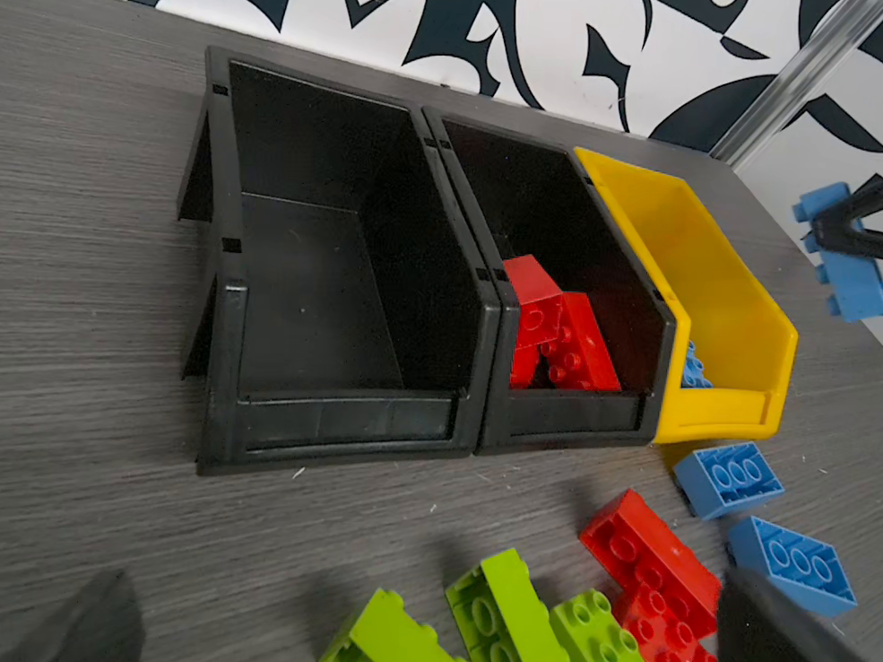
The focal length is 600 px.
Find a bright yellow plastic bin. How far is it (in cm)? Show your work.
Position in the image: (731, 320)
Edge pixels: (668, 175), (740, 440)
Size in pixels = sqrt((740 - 668)^2 + (440 - 175)^2) = 275 px
Physical size: about 19.5 cm
Depth = focal length * physical size / size in pixels = 600 * 19.5 / 275 = 42.5 cm
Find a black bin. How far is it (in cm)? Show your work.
Position in the image: (341, 339)
Edge pixels: (334, 87), (345, 459)
Size in pixels = sqrt((345 - 334)^2 + (459 - 87)^2) = 372 px
Physical size: about 19.2 cm
Depth = focal length * physical size / size in pixels = 600 * 19.2 / 372 = 31.0 cm
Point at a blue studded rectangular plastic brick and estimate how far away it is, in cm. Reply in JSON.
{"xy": [802, 567], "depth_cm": 33.0}
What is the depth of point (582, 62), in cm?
66.9
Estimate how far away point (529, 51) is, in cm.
63.7
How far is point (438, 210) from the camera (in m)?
0.305
